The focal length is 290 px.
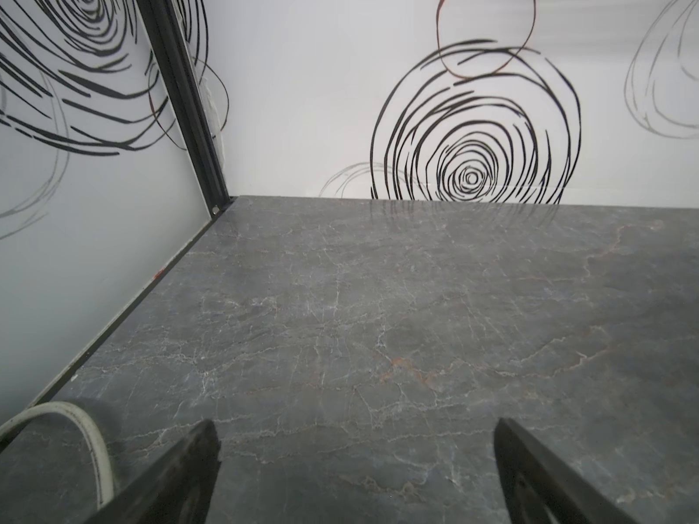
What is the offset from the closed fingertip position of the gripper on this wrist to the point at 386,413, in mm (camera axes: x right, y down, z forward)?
(24, 49, 112)

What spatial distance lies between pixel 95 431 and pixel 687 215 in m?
0.679

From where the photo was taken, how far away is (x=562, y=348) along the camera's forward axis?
0.791 ft

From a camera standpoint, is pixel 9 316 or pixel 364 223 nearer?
pixel 9 316

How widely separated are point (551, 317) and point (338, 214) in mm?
284

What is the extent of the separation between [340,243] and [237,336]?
164 millimetres

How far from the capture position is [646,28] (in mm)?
355

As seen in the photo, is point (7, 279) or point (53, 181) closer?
point (7, 279)

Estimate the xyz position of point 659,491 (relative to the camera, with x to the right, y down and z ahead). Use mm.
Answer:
(181, 125, 165)

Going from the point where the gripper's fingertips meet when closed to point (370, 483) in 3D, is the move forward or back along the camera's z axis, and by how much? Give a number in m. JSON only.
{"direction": "forward", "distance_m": 0.080}

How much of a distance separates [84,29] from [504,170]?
55.4 cm

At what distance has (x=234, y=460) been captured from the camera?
0.618 ft

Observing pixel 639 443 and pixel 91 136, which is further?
pixel 91 136

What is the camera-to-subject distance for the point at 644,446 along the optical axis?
0.183m

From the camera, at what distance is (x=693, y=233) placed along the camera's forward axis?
14.17 inches

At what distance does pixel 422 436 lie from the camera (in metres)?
0.194

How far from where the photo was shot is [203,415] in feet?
0.693

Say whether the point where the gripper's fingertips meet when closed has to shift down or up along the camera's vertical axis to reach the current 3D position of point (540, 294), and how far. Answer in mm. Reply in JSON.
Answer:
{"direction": "up", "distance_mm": 21}

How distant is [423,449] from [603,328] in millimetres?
198

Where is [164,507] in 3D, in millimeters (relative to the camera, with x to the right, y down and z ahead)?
(-43, 54, 69)

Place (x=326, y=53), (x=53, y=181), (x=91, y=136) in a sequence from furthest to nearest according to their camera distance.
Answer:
(x=326, y=53) → (x=91, y=136) → (x=53, y=181)

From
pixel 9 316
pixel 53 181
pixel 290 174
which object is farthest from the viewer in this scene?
pixel 290 174

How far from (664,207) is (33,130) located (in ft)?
2.482

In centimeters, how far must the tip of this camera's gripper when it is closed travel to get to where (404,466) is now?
11.5

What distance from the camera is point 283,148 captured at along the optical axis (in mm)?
496

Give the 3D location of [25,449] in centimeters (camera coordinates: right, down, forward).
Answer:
(-21.6, 11.7, 19.9)

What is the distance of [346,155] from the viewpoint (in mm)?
487
